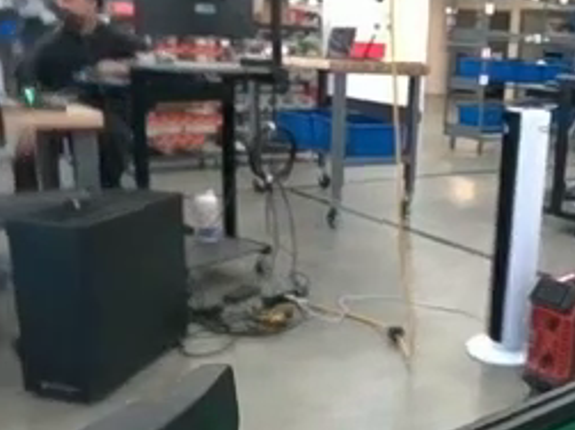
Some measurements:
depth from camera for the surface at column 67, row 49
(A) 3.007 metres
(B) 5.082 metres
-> (A)
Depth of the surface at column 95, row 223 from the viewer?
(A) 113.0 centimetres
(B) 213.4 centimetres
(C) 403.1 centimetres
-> (B)
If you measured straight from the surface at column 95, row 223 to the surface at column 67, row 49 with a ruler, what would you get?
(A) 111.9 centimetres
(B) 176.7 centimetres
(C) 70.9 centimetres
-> (A)
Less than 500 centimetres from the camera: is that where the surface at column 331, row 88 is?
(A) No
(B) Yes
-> (B)
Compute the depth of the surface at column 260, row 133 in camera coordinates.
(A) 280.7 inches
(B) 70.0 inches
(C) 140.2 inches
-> (C)
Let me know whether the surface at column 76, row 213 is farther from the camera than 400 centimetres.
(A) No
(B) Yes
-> (A)
